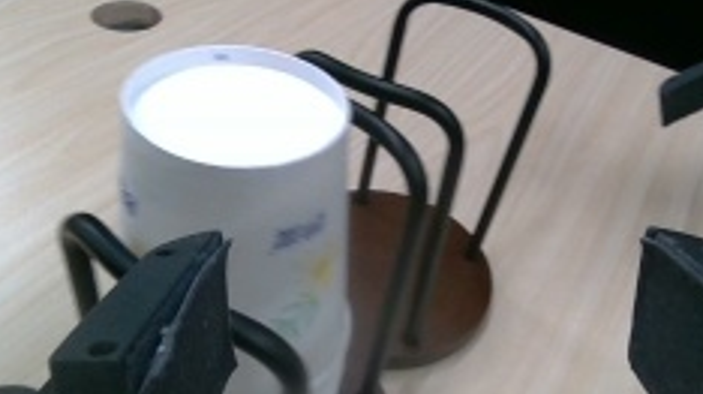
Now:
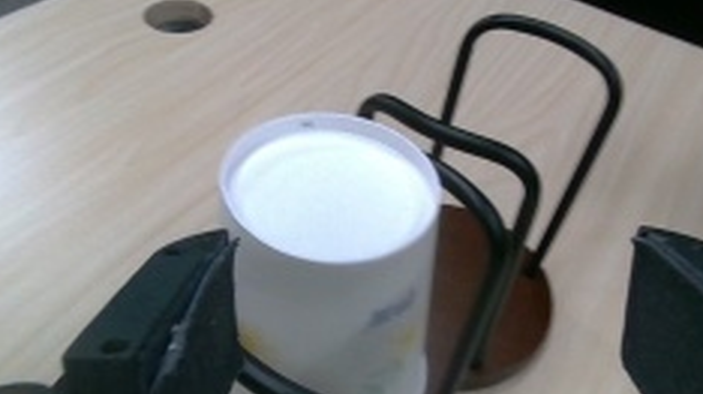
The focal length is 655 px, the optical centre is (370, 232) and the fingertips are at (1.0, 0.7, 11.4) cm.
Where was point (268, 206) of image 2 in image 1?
[172, 122]
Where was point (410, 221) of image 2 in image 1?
[318, 136]
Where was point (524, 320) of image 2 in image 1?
[462, 301]
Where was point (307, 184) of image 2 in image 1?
[215, 105]
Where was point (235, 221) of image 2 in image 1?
[136, 132]
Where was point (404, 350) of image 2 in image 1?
[318, 285]
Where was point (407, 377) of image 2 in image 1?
[325, 320]
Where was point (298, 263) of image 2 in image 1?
[196, 167]
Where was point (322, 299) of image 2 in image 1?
[223, 211]
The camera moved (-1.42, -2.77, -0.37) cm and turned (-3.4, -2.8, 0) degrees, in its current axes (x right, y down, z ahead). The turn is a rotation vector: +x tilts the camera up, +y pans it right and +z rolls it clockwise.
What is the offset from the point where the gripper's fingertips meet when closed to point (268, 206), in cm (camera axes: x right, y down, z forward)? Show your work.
Same point in image 1: (172, 122)
Lens distortion: small
With the camera's turn undone = (172, 122) rotated by (3.4, 2.8, 0) degrees = (204, 83)
Disparity in y = 83 - 206 = -123 px
Pixels from centre = 83 - 232 = -149 px
Depth = (focal length × move down - pixels from centre × move ahead) / disparity = (655 × (-2.77) - (-149) × (-0.37)) / (-123) = (-1814.35 - 55.13) / (-123) = -1869.48 / (-123) = 15.2 cm
Right of the camera = (x - centre x) × depth / focal length = (268 - 370) × 15.2 / 655 = -2.4 cm
Down from the camera = (y - centre y) × depth / focal length = (206 - 232) × 15.2 / 655 = -0.6 cm
Offset = (right, down, depth) - fingertips = (-2.4, -0.6, 15.2) - (1.0, 0.7, 11.4) = (-3.4, -1.3, 3.8) cm
Between the fingers? no
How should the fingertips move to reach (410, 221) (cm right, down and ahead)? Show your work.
Same point in image 1: (318, 136)
Lens distortion: small
With the camera's turn undone = (318, 136) rotated by (3.4, 2.8, 0) degrees = (350, 96)
Disparity in y = 96 - 221 = -125 px
Pixels from centre = 96 - 232 = -136 px
Depth = (focal length × move down - pixels from centre × move ahead) / disparity = (655 × (-2.77) - (-136) × (-0.37)) / (-125) = (-1814.35 - 50.32) / (-125) = -1864.67 / (-125) = 14.9 cm
Right of the camera = (x - centre x) × depth / focal length = (410 - 370) × 14.9 / 655 = 0.9 cm
Down from the camera = (y - centre y) × depth / focal length = (221 - 232) × 14.9 / 655 = -0.3 cm
Offset = (right, down, depth) - fingertips = (0.9, -0.3, 14.9) - (1.0, 0.7, 11.4) = (-0.1, -1.0, 3.5) cm
Between the fingers? no
